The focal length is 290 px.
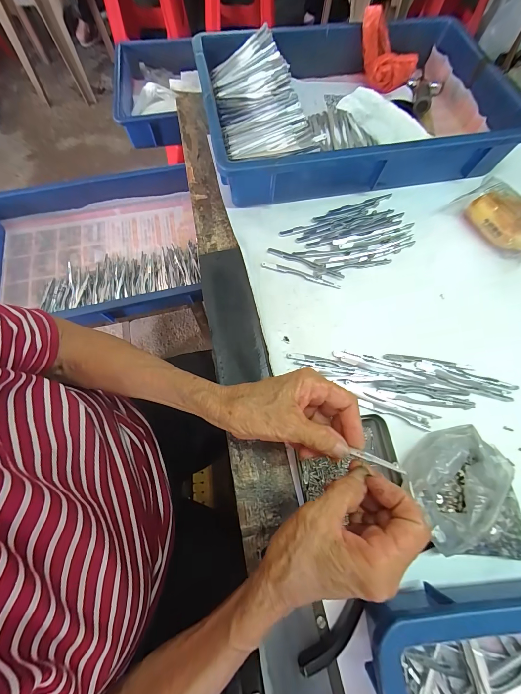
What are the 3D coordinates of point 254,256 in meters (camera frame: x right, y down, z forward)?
(-0.008, -0.117, 0.357)

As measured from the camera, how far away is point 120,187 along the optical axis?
1.881 feet

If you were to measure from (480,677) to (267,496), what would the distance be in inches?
7.92

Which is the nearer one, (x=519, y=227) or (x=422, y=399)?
(x=422, y=399)

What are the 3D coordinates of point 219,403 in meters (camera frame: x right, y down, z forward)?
(-0.032, 0.042, 0.222)

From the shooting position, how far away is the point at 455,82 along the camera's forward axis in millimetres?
433

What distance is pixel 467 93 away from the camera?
422mm

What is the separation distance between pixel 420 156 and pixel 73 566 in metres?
0.541

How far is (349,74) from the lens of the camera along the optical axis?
1.548 feet

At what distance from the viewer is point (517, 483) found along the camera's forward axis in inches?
11.64

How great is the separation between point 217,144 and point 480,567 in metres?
0.516

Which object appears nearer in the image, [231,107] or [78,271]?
[231,107]

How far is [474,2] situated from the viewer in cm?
127.4

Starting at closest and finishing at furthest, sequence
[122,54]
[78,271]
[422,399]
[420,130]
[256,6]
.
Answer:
[422,399] → [420,130] → [78,271] → [122,54] → [256,6]

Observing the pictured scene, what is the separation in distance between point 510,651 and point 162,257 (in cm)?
63.6

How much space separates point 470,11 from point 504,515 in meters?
2.210

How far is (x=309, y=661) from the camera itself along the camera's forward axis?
0.763 ft

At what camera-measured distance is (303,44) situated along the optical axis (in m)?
0.409

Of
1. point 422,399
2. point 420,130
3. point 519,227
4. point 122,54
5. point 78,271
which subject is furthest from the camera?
point 122,54

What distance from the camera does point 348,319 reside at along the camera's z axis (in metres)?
0.341

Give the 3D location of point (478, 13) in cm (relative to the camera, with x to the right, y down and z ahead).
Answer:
(107.1, -165.1, 133.6)

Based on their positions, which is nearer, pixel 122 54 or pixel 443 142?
pixel 443 142

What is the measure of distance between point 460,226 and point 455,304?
0.125 m
